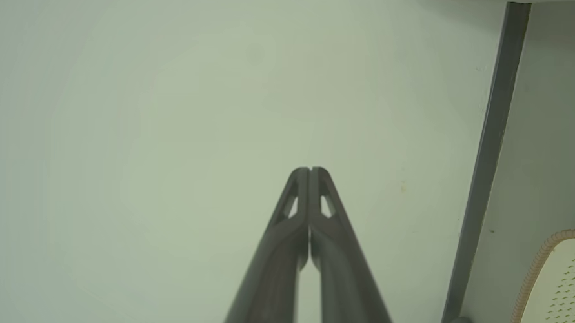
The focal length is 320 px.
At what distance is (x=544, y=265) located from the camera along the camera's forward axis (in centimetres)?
37.7

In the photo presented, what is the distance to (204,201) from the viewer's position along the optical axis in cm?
64.2

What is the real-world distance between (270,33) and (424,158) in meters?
0.382

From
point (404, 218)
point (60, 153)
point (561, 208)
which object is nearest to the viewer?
point (561, 208)

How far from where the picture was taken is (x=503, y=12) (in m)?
0.513

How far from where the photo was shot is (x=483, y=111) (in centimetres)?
59.1

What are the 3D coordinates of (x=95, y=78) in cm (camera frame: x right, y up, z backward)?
(-29.6, 12.9, -53.0)

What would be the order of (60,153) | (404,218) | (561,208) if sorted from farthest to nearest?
1. (404,218)
2. (60,153)
3. (561,208)

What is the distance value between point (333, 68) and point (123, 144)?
0.383 meters

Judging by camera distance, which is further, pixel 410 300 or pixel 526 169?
pixel 410 300

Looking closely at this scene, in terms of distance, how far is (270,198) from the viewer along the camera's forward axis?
65.0 cm

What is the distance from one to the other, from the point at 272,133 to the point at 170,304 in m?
0.471

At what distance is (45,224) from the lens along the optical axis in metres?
0.627

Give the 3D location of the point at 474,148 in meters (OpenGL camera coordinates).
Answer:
(0.390, 0.028, -0.626)

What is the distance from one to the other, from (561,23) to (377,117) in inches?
12.80

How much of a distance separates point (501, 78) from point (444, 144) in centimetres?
15.8

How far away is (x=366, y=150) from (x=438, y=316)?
1.924 feet

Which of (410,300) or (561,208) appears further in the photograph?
(410,300)

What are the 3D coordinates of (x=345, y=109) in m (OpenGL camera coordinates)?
(0.107, 0.095, -0.576)

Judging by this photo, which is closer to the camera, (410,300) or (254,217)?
(254,217)

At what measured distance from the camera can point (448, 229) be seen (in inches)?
28.20

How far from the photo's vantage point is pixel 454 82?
56.4 centimetres

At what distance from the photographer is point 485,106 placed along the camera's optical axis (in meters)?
0.586
